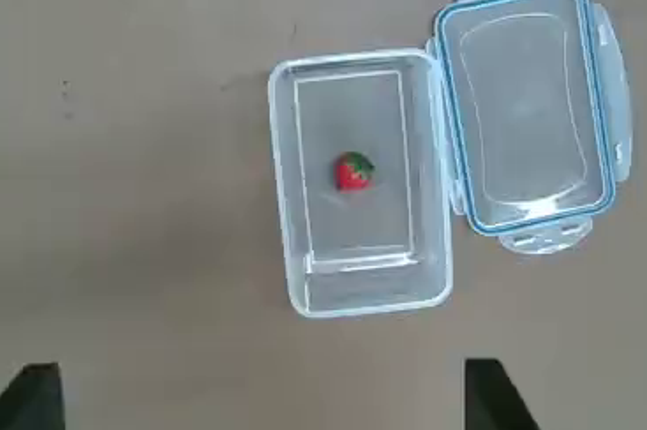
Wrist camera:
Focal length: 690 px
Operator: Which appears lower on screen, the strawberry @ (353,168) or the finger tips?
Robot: In the frame, the finger tips appear lower than the strawberry @ (353,168).
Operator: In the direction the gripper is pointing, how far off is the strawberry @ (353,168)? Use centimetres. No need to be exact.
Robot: 40 centimeters forward.
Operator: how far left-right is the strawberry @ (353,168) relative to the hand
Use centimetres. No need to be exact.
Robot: About 4 centimeters to the right, I think.
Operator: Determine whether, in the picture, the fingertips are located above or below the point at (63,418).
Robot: The fingertips appear above the point at (63,418) in the picture.
